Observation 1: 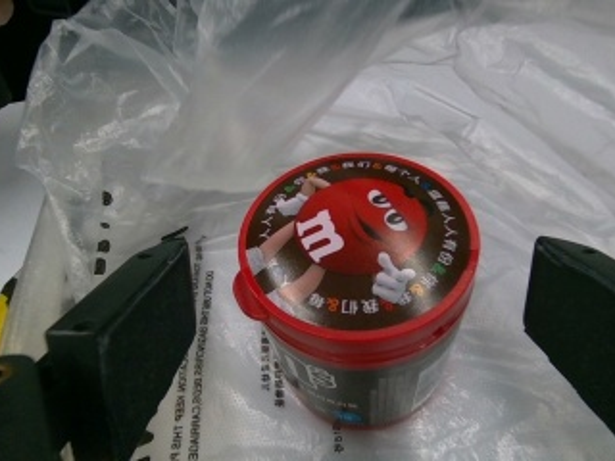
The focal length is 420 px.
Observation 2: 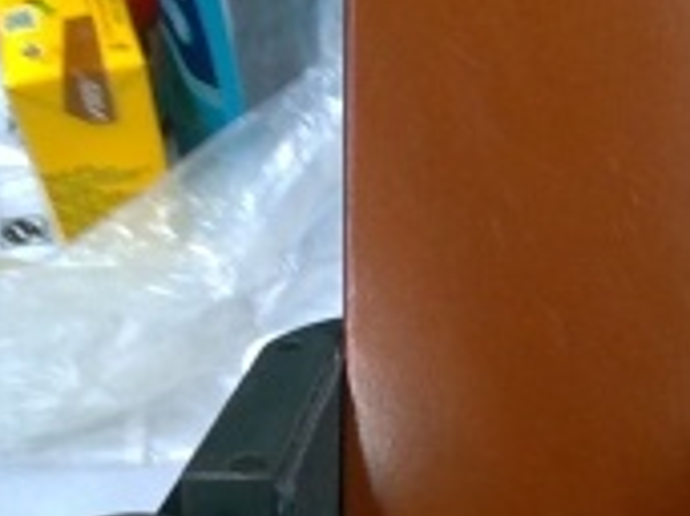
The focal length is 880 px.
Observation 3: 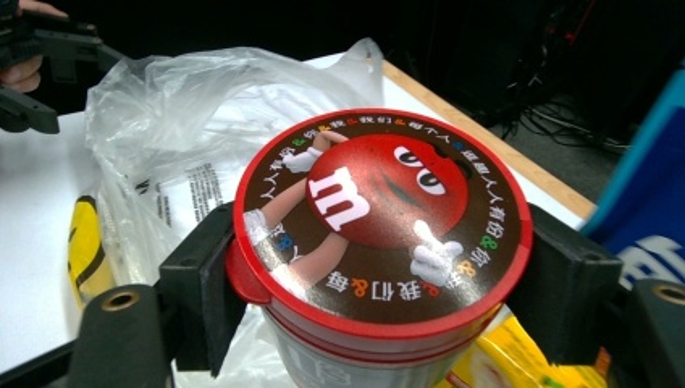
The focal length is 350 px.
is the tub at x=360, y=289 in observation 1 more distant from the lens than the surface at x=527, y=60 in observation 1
No
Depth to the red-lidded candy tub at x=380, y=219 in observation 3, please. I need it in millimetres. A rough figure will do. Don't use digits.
Seventy-three millimetres
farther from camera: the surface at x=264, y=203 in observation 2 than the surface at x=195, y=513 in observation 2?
Yes
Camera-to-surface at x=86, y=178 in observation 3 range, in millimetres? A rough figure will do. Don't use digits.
Three hundred sixty-seven millimetres
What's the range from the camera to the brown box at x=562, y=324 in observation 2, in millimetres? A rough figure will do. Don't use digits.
Eighty-five millimetres
